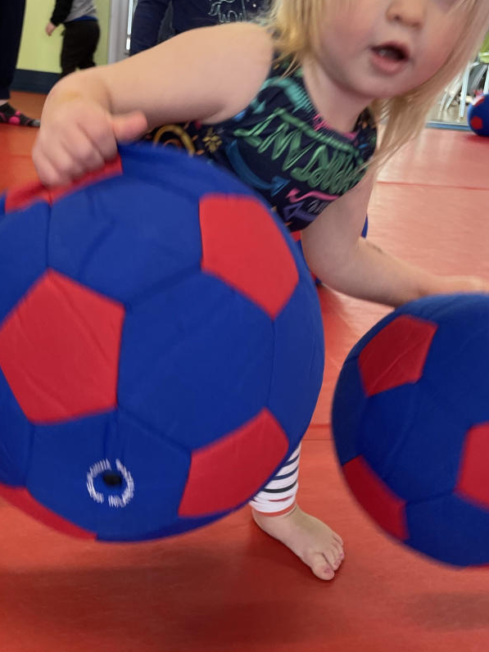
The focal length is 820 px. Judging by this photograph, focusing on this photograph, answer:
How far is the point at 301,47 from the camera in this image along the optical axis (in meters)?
0.95

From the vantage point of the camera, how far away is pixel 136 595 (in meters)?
0.93

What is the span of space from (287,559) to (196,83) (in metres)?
0.59

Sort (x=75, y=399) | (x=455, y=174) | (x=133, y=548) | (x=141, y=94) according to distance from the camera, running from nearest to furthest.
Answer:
(x=75, y=399)
(x=141, y=94)
(x=133, y=548)
(x=455, y=174)

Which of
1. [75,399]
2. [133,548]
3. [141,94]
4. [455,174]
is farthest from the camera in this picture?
[455,174]

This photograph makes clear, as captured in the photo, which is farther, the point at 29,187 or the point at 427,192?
the point at 427,192

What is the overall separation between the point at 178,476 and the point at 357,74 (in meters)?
0.51

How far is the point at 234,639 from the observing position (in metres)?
0.89

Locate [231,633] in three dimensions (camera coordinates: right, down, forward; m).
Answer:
(-0.01, 0.34, 0.90)

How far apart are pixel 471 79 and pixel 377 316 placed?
6.46 metres

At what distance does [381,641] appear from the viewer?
0.92 metres

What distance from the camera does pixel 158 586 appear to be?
955 mm

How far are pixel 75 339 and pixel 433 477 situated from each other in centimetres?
42

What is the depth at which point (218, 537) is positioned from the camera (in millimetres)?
1076

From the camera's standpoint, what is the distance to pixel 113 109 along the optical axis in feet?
2.78

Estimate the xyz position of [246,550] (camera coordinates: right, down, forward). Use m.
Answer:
(0.00, 0.29, 1.06)

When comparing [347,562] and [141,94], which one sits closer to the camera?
[141,94]

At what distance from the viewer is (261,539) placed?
1090 millimetres

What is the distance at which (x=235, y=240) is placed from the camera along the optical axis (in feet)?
2.21

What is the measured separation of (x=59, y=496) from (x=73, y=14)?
446 cm

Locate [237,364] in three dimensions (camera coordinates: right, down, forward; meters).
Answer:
(-0.01, 0.03, 0.64)

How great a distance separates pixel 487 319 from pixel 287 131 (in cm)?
31
